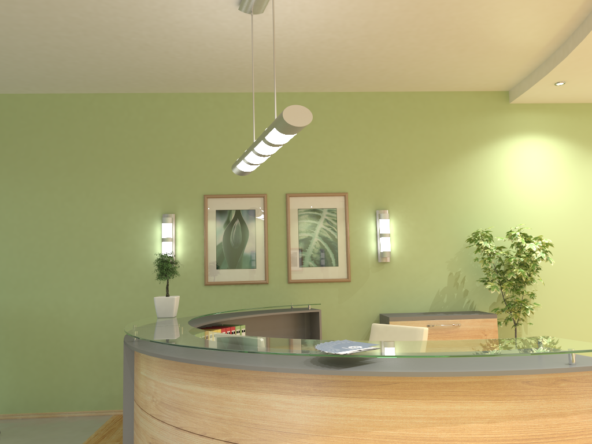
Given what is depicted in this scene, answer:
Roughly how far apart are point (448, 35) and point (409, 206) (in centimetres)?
195

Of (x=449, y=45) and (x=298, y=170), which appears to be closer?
(x=449, y=45)

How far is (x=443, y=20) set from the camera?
4253 mm

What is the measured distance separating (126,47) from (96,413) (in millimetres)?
3718

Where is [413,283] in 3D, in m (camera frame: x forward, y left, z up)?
(5.72, -1.31, -0.69)

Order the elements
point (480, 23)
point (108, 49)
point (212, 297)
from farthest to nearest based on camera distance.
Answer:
point (212, 297), point (108, 49), point (480, 23)

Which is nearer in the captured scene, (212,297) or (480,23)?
(480,23)

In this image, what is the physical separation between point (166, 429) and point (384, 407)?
116 cm

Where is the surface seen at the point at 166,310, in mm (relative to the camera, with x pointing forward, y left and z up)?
(3820, 963, -657)

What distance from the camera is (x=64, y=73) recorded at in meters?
5.17

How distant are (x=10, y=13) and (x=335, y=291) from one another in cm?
394

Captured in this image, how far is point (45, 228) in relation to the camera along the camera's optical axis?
556cm

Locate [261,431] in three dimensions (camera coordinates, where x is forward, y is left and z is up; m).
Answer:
(2.13, 0.15, -0.87)

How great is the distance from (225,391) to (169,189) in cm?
377

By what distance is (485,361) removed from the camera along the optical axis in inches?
81.1

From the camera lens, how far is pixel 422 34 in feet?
14.8

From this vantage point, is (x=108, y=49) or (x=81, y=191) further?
(x=81, y=191)

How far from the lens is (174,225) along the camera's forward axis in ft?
18.4

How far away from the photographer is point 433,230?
19.0 ft

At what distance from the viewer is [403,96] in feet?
19.4

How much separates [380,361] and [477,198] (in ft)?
13.8

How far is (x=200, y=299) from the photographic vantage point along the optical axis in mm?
5575

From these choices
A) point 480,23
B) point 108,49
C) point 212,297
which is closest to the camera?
point 480,23
